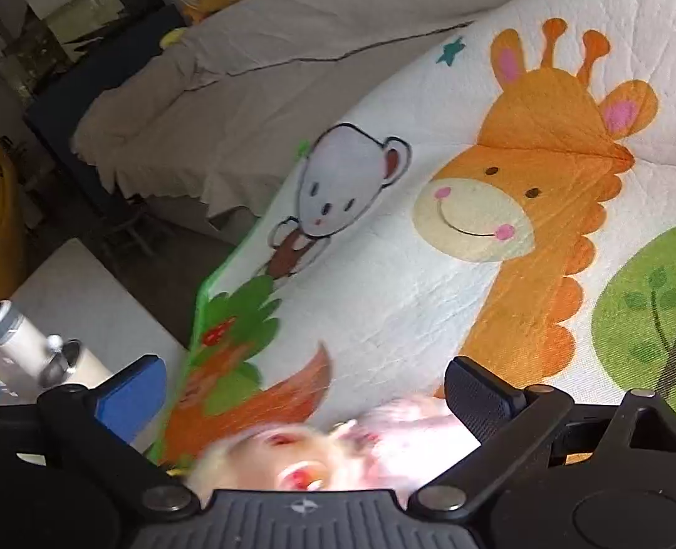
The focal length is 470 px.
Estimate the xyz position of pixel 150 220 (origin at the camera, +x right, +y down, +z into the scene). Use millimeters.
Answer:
(-838, -239, 1960)

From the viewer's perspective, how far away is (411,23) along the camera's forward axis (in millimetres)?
1130

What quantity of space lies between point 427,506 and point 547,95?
422 mm

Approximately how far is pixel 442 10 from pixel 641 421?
1209 millimetres

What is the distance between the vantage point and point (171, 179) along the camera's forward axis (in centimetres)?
141.0

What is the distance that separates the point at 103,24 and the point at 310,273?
2495 millimetres

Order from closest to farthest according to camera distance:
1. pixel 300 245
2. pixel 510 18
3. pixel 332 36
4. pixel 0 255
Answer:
pixel 510 18
pixel 300 245
pixel 332 36
pixel 0 255

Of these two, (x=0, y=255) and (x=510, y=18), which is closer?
(x=510, y=18)

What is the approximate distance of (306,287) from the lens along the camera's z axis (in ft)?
1.516

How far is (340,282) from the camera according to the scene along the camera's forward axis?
16.81 inches

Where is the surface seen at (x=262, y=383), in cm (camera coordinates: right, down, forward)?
(-6.2, 9.1, 37.8)

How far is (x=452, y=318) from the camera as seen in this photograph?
0.338 meters

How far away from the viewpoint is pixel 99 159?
1.921 m

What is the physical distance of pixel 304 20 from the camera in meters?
1.380

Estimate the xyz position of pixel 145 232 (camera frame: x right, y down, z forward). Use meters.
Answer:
(-0.863, -0.185, 1.956)

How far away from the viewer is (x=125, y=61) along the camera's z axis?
6.735 feet

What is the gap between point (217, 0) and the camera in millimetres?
1609

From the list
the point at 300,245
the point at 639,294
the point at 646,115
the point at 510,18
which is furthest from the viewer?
the point at 300,245

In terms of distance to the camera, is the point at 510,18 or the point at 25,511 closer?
the point at 25,511

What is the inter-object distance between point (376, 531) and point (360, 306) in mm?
340

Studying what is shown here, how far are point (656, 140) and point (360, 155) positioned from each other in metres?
0.379

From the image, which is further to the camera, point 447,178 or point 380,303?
point 447,178

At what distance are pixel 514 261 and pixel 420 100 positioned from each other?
25.6cm
